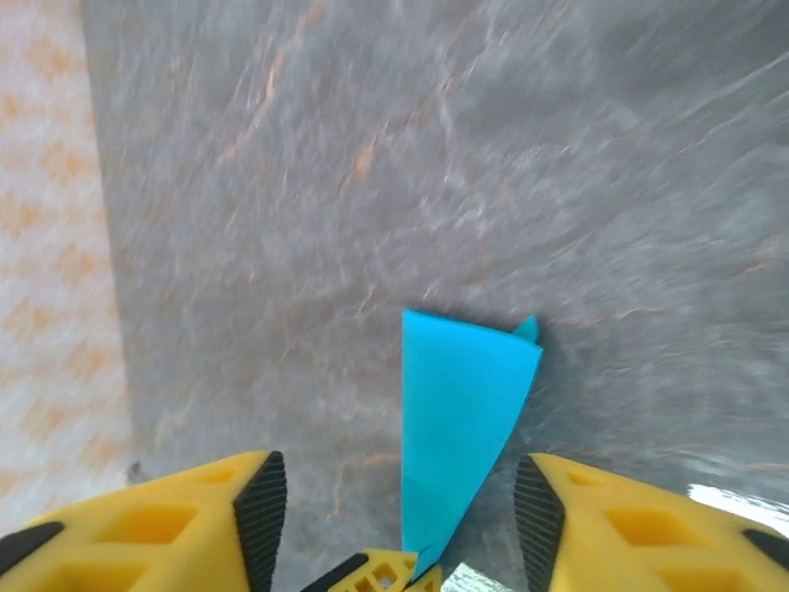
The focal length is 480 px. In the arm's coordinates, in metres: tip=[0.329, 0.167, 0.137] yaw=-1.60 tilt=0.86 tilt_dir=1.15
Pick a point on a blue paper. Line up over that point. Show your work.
Blue paper: pixel (466, 373)
Where the gripper would land: (644, 350)
Gap right in the image ≈ -0.076 m
Gap up in the image ≈ -0.025 m
Image right, in the arm's axes = (cos(yaw), sin(yaw)) = (cos(-1.60), sin(-1.60)) = (-0.029, -1.000)
Image up, in the arm's axes = (-sin(yaw), cos(yaw)) = (1.000, -0.029)
Move = gap right · image right + gap up · image up = -0.076 · (-0.029, -1.000) + (-0.025) · (1.000, -0.029) = (-0.023, 0.077) m
New position = tip + move = (0.329, 0.167) + (-0.023, 0.077) = (0.306, 0.244) m
Distance to move = √((-0.023)² + 0.077²) = 0.080 m
Lined up before the move (within 0.02 m)? 0.080 ≥ 0.02, so no
